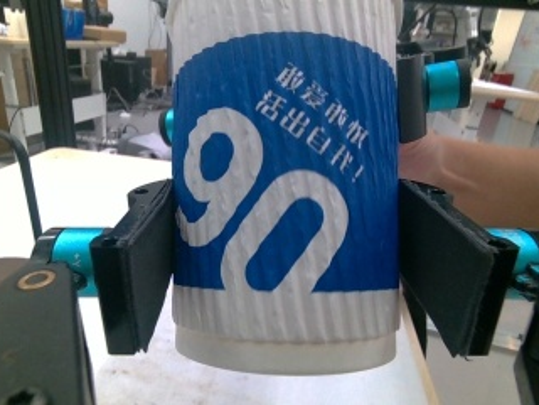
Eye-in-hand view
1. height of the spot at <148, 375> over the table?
Measured up from the table, the spot at <148, 375> is at 0.0 centimetres.
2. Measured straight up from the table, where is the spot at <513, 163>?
Relative to the table, the height of the spot at <513, 163> is 13.9 centimetres.
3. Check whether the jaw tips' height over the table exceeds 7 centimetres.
yes
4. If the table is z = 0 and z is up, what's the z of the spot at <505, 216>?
The spot at <505, 216> is 10.0 centimetres above the table.
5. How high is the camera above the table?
The lens's height over the table is 21.1 centimetres.
